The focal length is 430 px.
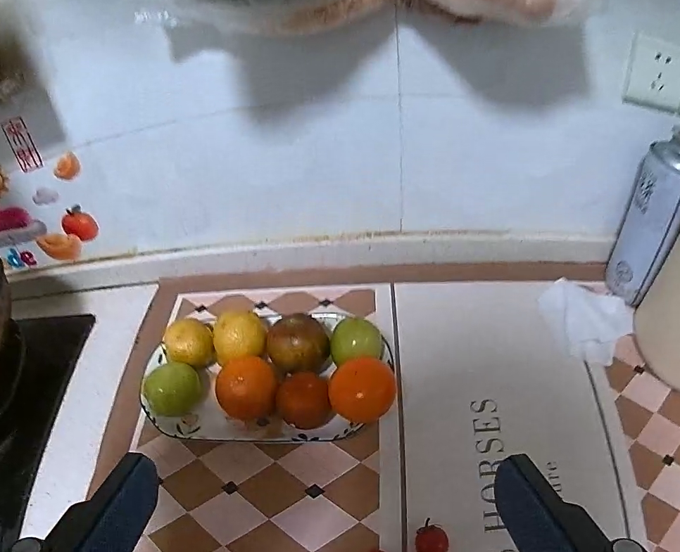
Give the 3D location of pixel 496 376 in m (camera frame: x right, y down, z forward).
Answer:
(0.170, 0.104, 0.439)

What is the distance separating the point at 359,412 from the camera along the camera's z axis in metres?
0.363

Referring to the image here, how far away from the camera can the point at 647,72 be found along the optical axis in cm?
36.1

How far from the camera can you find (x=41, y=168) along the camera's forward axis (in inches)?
18.33

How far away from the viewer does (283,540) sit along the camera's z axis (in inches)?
12.99

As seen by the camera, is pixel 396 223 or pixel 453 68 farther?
pixel 396 223

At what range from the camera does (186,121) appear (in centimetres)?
44.4

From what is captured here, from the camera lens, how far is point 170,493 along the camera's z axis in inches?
14.44

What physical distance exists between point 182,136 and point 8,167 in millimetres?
272

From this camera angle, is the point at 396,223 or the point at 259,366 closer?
the point at 259,366

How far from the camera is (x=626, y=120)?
41.3 centimetres

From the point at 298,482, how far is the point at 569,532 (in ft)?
1.141

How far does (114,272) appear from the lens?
1.913 feet

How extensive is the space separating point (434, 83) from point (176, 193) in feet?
1.079

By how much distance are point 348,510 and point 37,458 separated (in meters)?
0.374

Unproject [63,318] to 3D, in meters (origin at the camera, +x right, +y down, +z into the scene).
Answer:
(-0.415, 0.052, 0.558)

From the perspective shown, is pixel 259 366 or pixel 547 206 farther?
pixel 547 206

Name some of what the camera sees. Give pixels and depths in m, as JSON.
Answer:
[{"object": "fruit plate", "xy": [256, 432], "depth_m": 0.399}]
